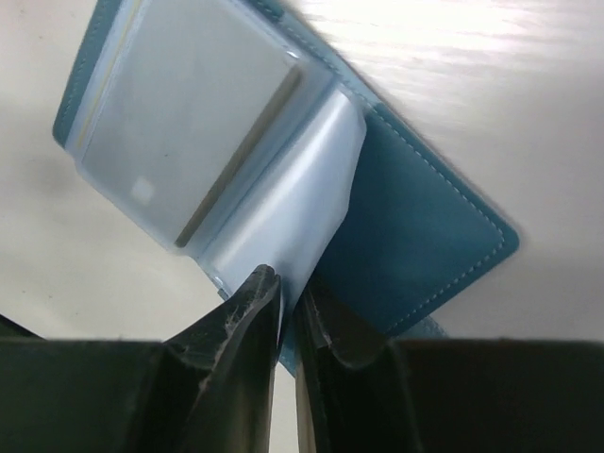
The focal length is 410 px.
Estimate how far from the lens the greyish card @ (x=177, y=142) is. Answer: Somewhere near 15.0 cm.
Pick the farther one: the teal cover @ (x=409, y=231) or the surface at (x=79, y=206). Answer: The surface at (x=79, y=206), I'd say.
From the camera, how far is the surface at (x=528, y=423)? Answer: The surface at (x=528, y=423) sits about 3.0 cm away.
